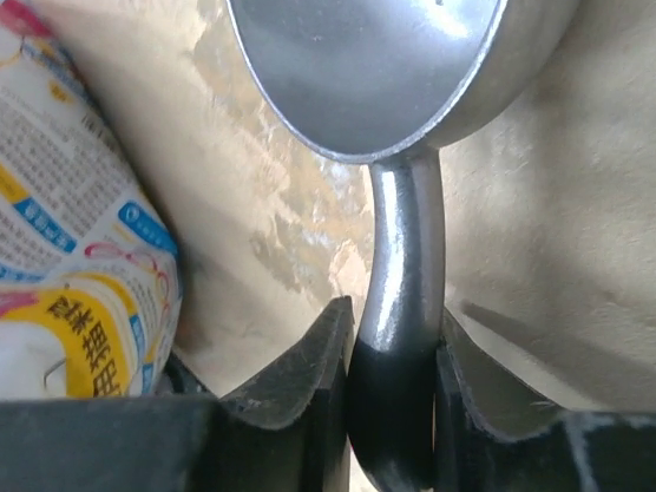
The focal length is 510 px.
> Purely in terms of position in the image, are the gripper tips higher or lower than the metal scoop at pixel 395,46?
lower
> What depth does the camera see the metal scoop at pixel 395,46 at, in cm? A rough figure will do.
11cm
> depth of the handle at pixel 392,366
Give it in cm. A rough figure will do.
11cm
